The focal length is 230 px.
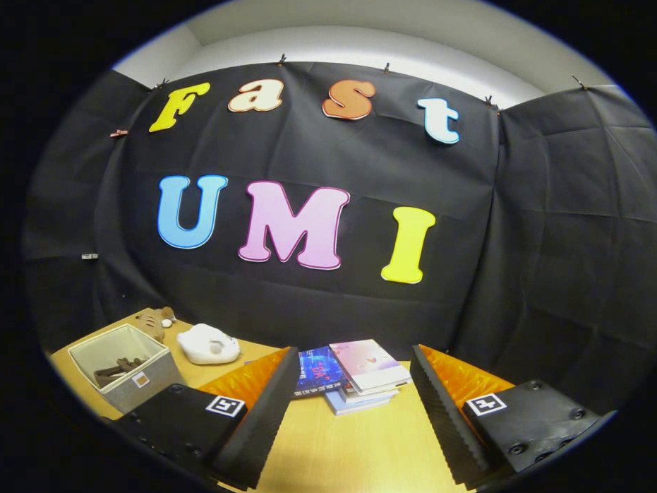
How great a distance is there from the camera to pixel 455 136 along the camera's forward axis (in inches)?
30.33

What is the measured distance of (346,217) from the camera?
0.80 metres

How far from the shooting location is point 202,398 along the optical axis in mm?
65

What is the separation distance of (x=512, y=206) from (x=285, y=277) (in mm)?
955

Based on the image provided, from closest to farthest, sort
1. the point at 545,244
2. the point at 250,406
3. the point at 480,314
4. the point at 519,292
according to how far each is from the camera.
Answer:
the point at 250,406 < the point at 545,244 < the point at 519,292 < the point at 480,314

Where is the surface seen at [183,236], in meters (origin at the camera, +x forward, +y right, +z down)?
(0.793, -0.583, -0.053)

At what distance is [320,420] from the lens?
393 mm

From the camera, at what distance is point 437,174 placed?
0.79 meters

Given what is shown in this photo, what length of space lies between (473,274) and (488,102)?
39.92 inches

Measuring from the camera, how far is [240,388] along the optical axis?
8.7 centimetres

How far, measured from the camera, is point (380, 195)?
0.80m

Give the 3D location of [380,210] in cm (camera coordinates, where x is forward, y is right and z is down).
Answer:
(79.9, 18.3, -15.0)

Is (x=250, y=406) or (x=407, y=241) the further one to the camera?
(x=407, y=241)

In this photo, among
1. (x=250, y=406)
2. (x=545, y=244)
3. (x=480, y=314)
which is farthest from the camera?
(x=480, y=314)

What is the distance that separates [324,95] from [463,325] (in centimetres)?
128.2

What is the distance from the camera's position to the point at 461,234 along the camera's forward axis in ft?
2.67

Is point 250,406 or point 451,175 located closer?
point 250,406

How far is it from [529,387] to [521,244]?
89.6 cm

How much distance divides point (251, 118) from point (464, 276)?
1150mm

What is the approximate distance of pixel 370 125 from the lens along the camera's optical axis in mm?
776

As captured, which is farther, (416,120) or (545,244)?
(416,120)

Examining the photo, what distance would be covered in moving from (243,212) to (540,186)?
3.689ft

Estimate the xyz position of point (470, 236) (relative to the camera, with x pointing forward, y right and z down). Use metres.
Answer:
(0.814, 0.571, -0.054)
